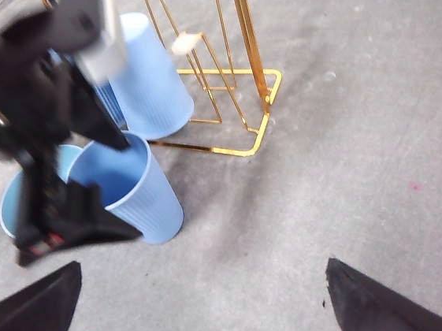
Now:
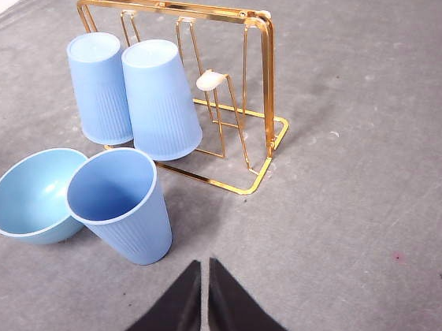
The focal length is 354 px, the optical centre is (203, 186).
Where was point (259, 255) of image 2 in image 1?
[272, 213]
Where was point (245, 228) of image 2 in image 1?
[254, 189]
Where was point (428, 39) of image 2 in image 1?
out of view
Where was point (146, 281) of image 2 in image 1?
[165, 259]
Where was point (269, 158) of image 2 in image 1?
[266, 113]
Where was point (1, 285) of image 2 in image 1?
hidden
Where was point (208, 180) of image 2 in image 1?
[209, 148]
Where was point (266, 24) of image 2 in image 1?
out of view
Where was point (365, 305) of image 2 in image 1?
[387, 242]
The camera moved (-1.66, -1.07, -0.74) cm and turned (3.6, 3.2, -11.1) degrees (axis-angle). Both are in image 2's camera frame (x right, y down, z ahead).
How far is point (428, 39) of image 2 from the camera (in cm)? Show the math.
In image 1: out of view, so can't triangulate
Depth by eye ≈ 51.2 cm
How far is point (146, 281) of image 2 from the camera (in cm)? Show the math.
In image 1: (165, 259)
Lens distortion: small
Corrected for the turn = (165, 259) rotated by (-3.6, -3.2, 11.1) degrees = (128, 272)
Shift in x = 128 - 146 = -18 px
Pixels from centre = 128 - 203 = -75 px
Depth = (focal length * move right - pixels from centre * move ahead) / shift = (354 * (-1.66) - (-75) * (-0.74)) / (-18) = (-587.64 - 55.5) / (-18) = -643.14 / (-18) = 35.7 cm
